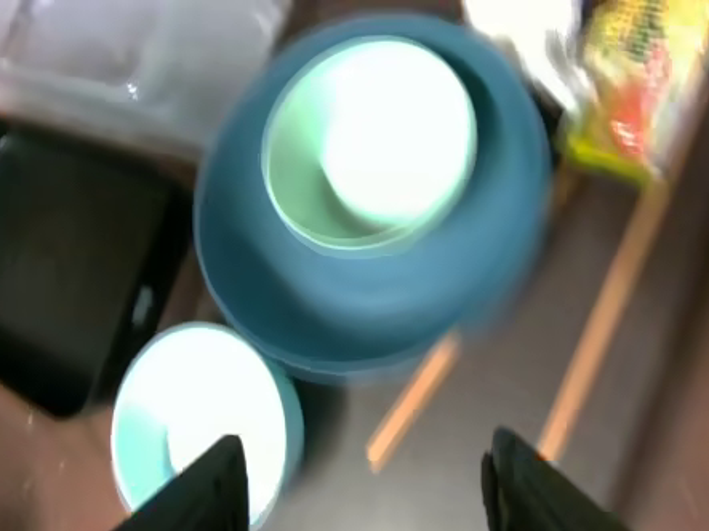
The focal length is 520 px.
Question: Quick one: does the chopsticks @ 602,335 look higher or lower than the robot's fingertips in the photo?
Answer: higher

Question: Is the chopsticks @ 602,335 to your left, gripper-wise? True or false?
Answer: false

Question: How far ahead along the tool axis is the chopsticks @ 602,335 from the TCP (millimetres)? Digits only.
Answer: 157

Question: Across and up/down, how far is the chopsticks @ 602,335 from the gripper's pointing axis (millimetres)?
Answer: 123 to the right / 60 down

